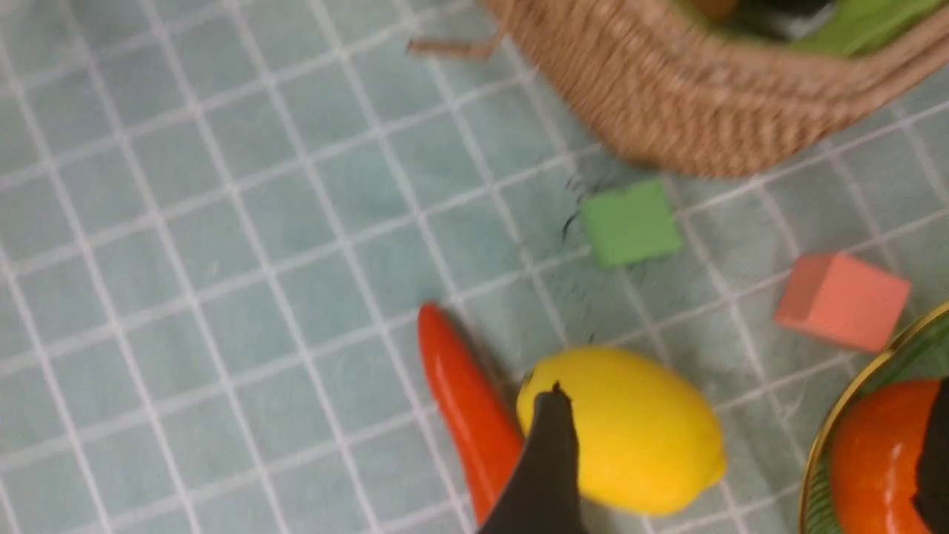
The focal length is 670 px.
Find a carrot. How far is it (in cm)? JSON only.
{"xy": [485, 434], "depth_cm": 29.6}
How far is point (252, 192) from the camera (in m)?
0.339
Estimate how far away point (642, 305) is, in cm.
32.7
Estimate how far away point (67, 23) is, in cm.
35.4
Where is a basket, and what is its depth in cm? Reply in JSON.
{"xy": [703, 104], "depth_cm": 23.5}
